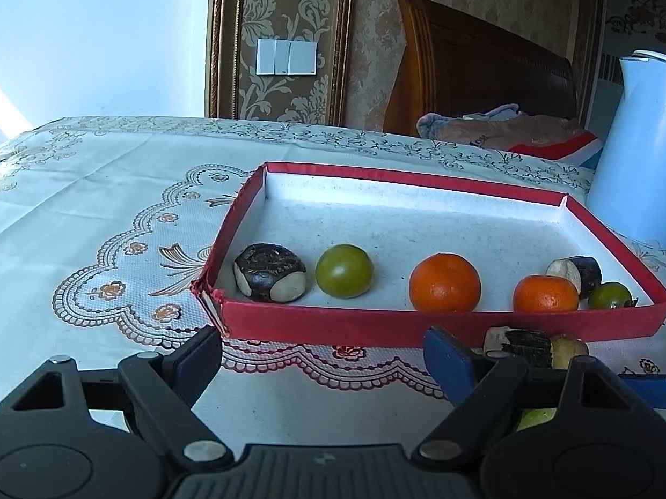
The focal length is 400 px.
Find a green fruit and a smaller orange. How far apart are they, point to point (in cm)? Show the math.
Green fruit: pixel (344, 268), depth ~ 23.6 cm
Smaller orange: pixel (538, 292), depth ~ 21.7 cm
Gap across the image ~ 11.8 cm
Depth gap = 23.6 - 21.7 = 1.9 cm
Total distance = sqrt(gap across the image**2 + depth gap**2) = sqrt(11.8**2 + 1.9**2) = 12.0 cm
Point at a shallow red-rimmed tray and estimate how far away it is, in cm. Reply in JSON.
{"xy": [403, 217], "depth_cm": 35.6}
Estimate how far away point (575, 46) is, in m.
2.172
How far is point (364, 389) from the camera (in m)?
0.188
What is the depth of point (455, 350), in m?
0.111
